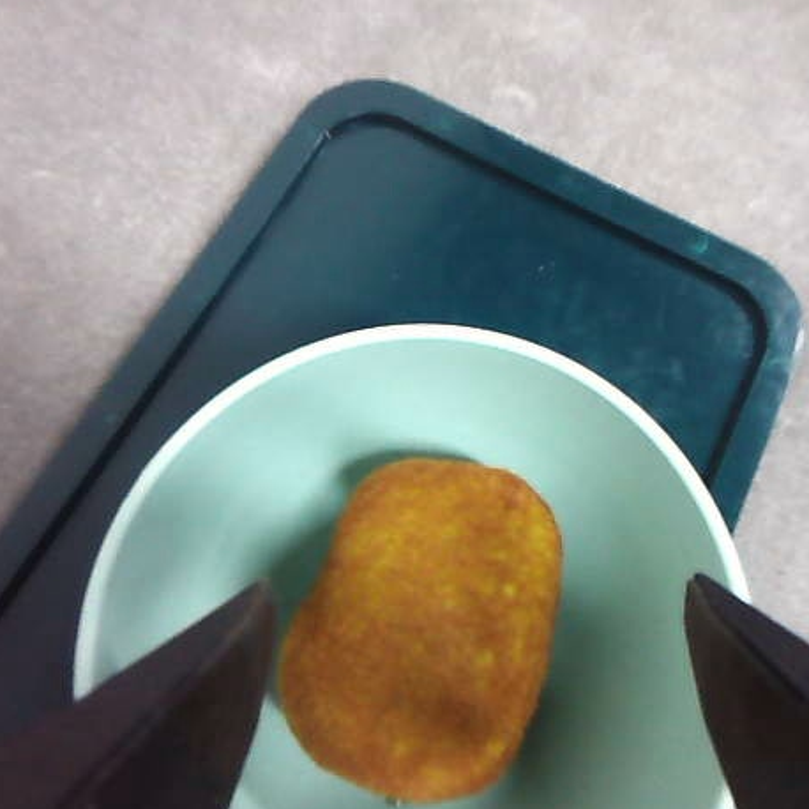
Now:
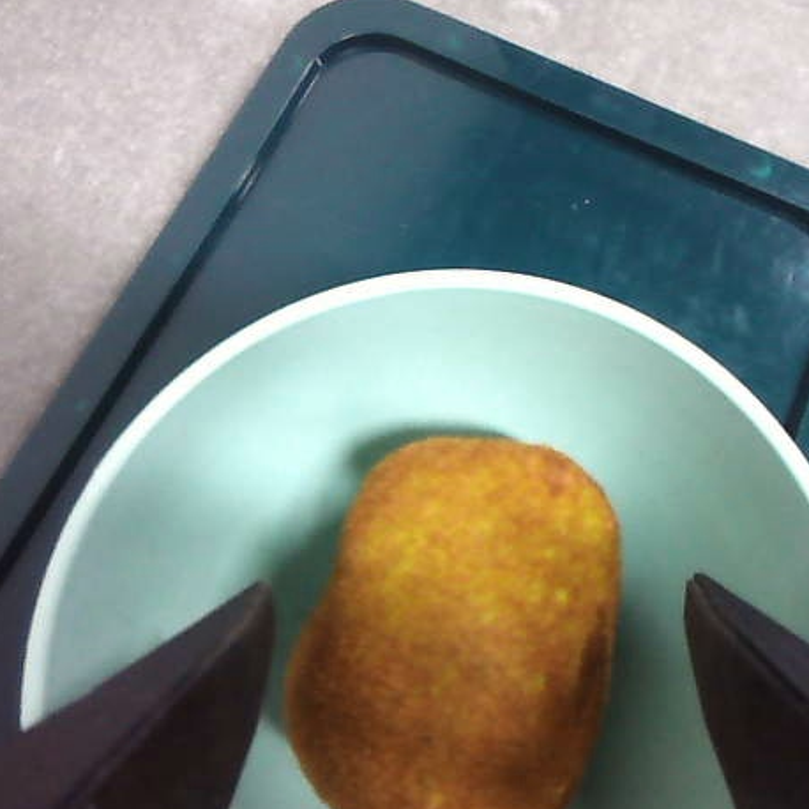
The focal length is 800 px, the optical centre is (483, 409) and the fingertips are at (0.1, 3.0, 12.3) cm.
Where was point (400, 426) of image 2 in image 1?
[384, 448]
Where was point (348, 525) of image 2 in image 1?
[338, 527]
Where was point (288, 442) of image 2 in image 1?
[290, 459]
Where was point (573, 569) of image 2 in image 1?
[520, 569]
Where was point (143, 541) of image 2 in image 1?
[170, 538]
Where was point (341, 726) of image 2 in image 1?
[327, 688]
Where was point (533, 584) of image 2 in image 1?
[488, 580]
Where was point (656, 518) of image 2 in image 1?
[593, 533]
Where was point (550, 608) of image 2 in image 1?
[500, 599]
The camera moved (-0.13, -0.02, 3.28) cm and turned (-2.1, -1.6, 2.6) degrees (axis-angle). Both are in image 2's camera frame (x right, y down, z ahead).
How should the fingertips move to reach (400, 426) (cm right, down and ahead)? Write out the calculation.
In image 1: (384, 448)
Lens distortion: small
Corrected for the turn = (384, 448) rotated by (2.1, 1.6, -2.6) degrees = (408, 423)
Disparity in x = 408 − 400 = 8 px, too small to triangulate
Estimated depth ≈ 16.2 cm
Right of the camera = (x − centre x) × depth ÷ focal length = (400 − 483) × 16.2 ÷ 800 = -1.7 cm
Down from the camera = (y − centre y) × depth ÷ focal length = (426 − 409) × 16.2 ÷ 800 = 0.3 cm
From the fingertips = (right, down, depth) − fingertips = (-1.7, 0.3, 16.2) − (0.1, 3.0, 12.3) = (-1.8, -2.7, 3.9) cm
Between the fingers? no
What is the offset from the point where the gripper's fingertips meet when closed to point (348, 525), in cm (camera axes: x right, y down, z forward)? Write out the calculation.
In image 1: (338, 527)
Lens distortion: small
Corrected for the turn = (338, 527) rotated by (2.1, 1.6, -2.6) degrees = (366, 503)
Disparity in y = 503 − 525 = -22 px
Pixels from centre = 503 − 409 = 94 px
Depth = (focal length × move down − pixels from centre × move ahead) ÷ disparity = (800 × (-0.02) − 94 × 3.28) ÷ (-22) = (-16 − 308.32) ÷ (-22) = -324.32 ÷ (-22) = 14.7 cm
Right of the camera = (x − centre x) × depth ÷ focal length = (348 − 483) × 14.7 ÷ 800 = -2.5 cm
Down from the camera = (y − centre y) × depth ÷ focal length = (525 − 409) × 14.7 ÷ 800 = 2.1 cm
From the fingertips = (right, down, depth) − fingertips = (-2.5, 2.1, 14.7) − (0.1, 3.0, 12.3) = (-2.6, -0.9, 2.4) cm
Between the fingers? no
